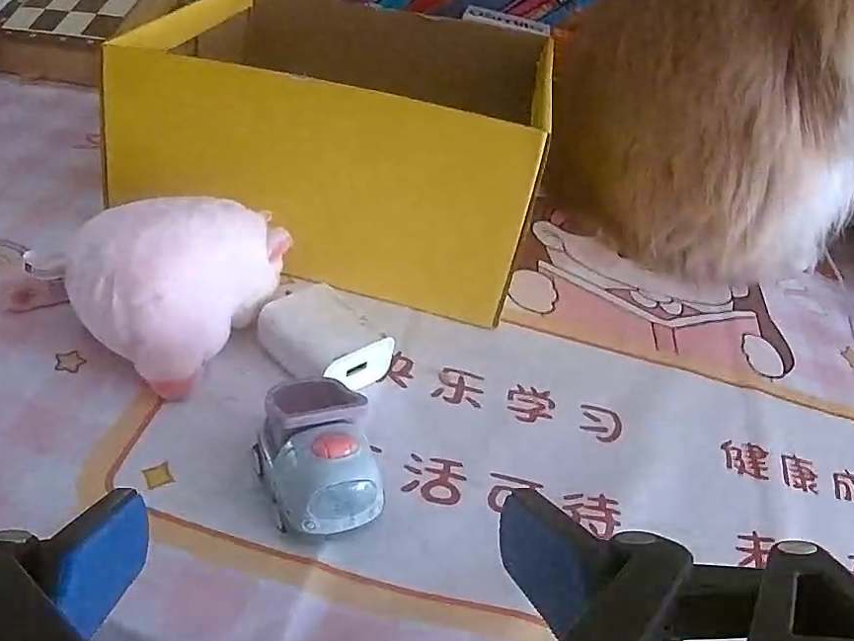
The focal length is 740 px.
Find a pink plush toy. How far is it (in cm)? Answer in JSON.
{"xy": [167, 280], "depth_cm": 29.8}
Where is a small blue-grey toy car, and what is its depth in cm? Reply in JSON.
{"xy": [320, 464], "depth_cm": 25.8}
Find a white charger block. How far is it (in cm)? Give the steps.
Pixel: (320, 334)
Edges: (271, 299), (373, 383)
Size in pixels = sqrt((373 - 271)**2 + (383 - 299)**2) = 132 px
Actual size ~ 6.2 cm
Depth = focal length * actual size / size in pixels = 740 * 6.2 / 132 = 34.8 cm
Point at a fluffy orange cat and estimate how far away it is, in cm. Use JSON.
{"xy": [769, 83], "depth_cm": 39.3}
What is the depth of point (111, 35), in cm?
58.9
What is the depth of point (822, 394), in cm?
38.0
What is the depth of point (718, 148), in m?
0.41
